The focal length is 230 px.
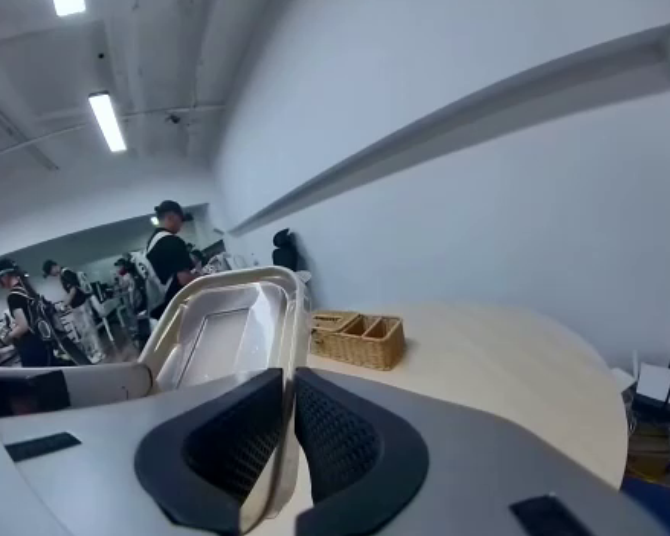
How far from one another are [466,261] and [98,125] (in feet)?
13.850

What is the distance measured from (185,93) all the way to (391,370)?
11.204ft

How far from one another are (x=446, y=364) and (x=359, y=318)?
0.274m

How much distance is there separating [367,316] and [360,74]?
1.214 metres

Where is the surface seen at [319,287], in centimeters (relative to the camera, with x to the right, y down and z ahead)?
(-14.3, 19.0, 218.8)

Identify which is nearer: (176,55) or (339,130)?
(339,130)

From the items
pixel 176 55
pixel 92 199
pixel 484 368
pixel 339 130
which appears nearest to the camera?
pixel 484 368

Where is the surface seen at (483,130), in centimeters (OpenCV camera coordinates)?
(67.9, -59.0, 86.0)

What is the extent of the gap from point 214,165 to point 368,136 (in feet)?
10.056

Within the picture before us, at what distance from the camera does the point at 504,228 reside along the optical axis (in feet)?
3.085

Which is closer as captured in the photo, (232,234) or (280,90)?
(280,90)

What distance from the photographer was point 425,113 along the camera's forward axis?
2.896ft

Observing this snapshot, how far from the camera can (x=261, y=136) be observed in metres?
1.894

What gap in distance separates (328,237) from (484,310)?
4.403 ft

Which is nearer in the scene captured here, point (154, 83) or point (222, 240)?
point (154, 83)

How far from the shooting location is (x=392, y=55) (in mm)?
848

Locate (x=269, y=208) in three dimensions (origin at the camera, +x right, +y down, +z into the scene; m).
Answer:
(-0.684, -0.628, 2.302)

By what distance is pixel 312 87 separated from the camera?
1.268m

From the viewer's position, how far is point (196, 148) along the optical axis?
309.9cm

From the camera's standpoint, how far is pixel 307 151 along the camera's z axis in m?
1.519

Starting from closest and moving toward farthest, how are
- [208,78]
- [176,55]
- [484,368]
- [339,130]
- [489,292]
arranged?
[484,368] < [489,292] < [339,130] < [176,55] < [208,78]

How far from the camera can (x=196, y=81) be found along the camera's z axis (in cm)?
170.7

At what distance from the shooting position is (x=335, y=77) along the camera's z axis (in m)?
1.122
